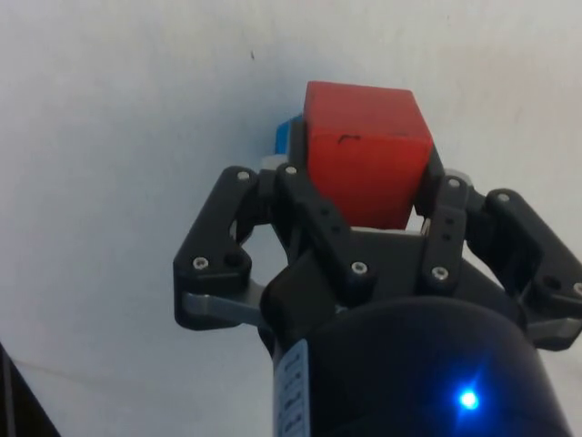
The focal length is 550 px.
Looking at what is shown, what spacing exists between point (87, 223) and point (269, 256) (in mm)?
150

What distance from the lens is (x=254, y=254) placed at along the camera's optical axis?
0.466 m

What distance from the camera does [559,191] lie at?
0.423 m

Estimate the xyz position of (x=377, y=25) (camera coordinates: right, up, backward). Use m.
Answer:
(0.054, 0.129, -0.354)

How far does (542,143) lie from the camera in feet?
1.313

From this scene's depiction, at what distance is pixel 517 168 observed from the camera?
413mm

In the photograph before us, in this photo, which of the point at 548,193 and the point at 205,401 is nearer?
the point at 548,193

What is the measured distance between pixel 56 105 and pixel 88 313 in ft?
0.671

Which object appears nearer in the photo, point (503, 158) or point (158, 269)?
point (503, 158)

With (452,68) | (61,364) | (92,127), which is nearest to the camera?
(452,68)

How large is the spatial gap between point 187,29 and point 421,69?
0.509 ft

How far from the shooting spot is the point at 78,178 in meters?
0.425

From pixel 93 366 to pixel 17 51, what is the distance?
31.5cm

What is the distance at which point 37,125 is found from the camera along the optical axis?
40.0cm

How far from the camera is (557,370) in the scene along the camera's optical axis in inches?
21.48

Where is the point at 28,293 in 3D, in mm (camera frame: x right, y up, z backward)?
(-235, -58, -497)

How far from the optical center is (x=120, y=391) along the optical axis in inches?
22.72

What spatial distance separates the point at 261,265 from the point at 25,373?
0.931ft

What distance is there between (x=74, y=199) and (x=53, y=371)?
0.219 meters

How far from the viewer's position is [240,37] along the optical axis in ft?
1.180

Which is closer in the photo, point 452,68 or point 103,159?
point 452,68

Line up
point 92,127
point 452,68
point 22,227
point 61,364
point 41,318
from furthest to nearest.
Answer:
point 61,364 > point 41,318 > point 22,227 > point 92,127 > point 452,68

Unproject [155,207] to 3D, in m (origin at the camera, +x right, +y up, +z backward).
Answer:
(-0.109, 0.017, -0.439)
